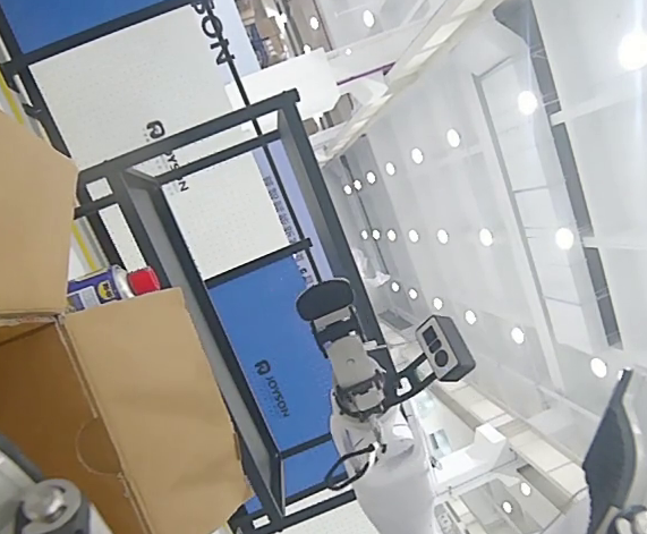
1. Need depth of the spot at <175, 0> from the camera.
2.97 m
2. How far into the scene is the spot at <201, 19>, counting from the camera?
3.01 m
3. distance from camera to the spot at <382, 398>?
0.59 m
